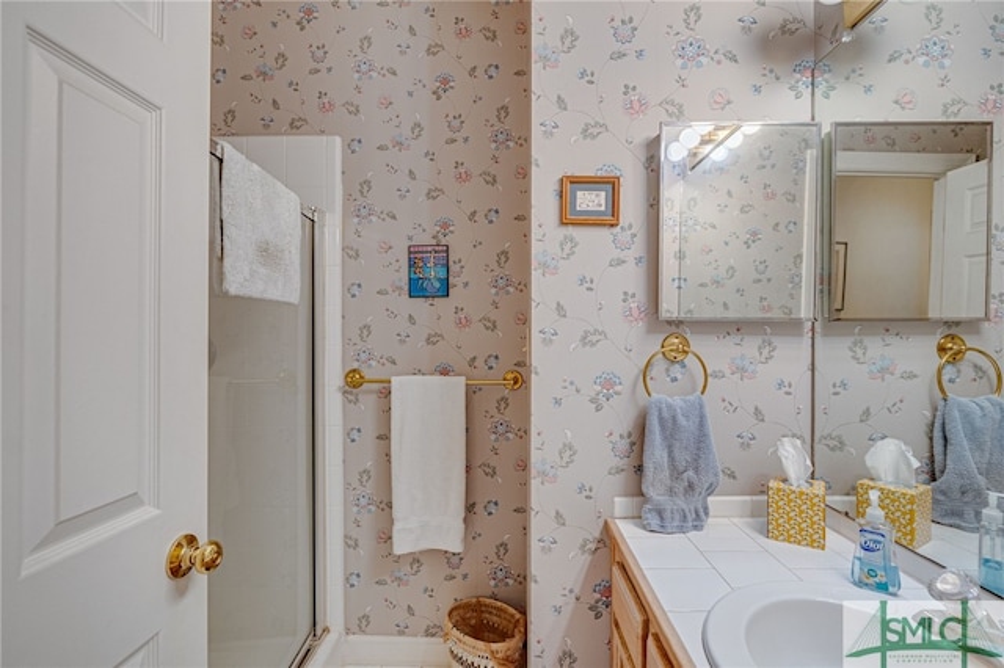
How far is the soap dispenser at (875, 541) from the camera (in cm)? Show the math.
Edge pixels: (876, 489), (875, 592)
Actual span: about 19.1 cm
Apparent span = sqrt((876 - 875)^2 + (592 - 489)^2) = 103 px
Focal length: about 480 px
Depth = focal length * actual span / apparent span = 480 * 19.1 / 103 = 89.0 cm
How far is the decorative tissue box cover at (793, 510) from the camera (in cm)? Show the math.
Edge pixels: (813, 479), (813, 549)
Actual span: about 16.2 cm
Apparent span = 549 - 479 = 70 px
Depth = focal length * actual span / apparent span = 480 * 16.2 / 70 = 111.1 cm
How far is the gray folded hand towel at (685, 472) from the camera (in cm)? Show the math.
Edge pixels: (681, 396), (681, 533)
Actual span: about 34.5 cm
Apparent span = 533 - 396 = 137 px
Depth = focal length * actual span / apparent span = 480 * 34.5 / 137 = 120.9 cm
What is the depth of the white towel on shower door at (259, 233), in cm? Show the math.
Edge pixels: (230, 145), (229, 295)
Actual span: about 36.2 cm
Apparent span = sqrt((230 - 229)^2 + (295 - 145)^2) = 150 px
Depth = focal length * actual span / apparent span = 480 * 36.2 / 150 = 115.8 cm
